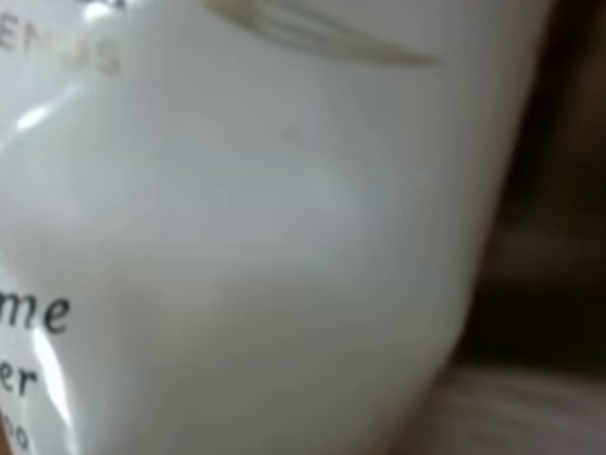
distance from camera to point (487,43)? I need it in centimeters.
5.7 centimeters
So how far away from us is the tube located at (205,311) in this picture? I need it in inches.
2.3 inches
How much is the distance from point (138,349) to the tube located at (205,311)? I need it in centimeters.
0.7 centimeters
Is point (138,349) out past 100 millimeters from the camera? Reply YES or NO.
NO
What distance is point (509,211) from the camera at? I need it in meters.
0.089 meters
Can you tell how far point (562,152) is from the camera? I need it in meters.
0.084 meters
